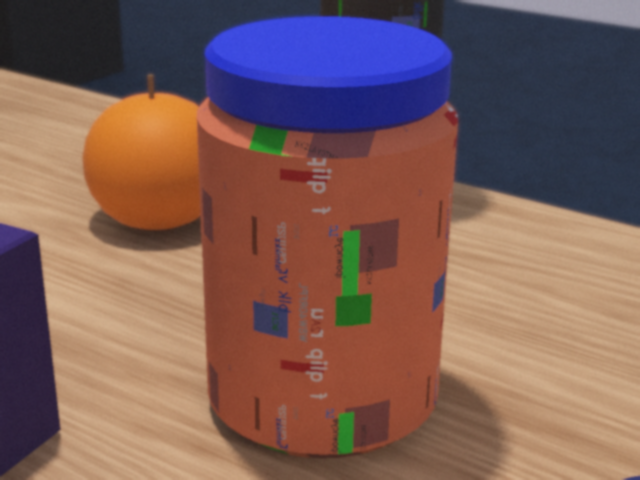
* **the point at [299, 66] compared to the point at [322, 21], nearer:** The point at [299, 66].
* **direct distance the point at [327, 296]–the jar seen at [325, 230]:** 2 centimeters.
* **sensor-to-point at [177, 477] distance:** 30 centimeters.
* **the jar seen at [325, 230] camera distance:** 27 centimeters.
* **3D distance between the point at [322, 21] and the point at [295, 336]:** 10 centimeters.
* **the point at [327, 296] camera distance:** 28 centimeters.
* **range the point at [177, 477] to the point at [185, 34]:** 433 centimeters.
